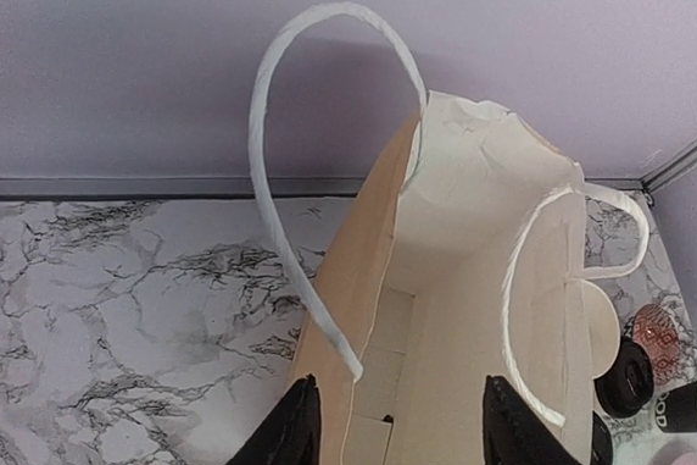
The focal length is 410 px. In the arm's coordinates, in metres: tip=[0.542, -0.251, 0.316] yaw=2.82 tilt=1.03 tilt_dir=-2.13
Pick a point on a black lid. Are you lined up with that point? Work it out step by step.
Black lid: pixel (624, 388)
Spot straight below the gripper: (281, 404)
Error right in the image ≈ 0.305 m
Error up in the image ≈ -0.003 m
Image right, in the arm's axes = (cos(yaw), sin(yaw)) = (cos(2.82), sin(2.82)) = (-0.949, 0.316)
Image up, in the arm's axes = (-sin(yaw), cos(yaw)) = (-0.316, -0.949)
Move = error right × image right + error up × image up = 0.305 × (-0.949, 0.316) + (-0.003) × (-0.316, -0.949) = (-0.288, 0.099) m
Goal = tip + move = (0.542, -0.251) + (-0.288, 0.099) = (0.254, -0.152) m
Distance to move = √((-0.288)² + 0.099²) = 0.305 m
Lined up (within 0.02 m)? 0.305 ≥ 0.02, so no
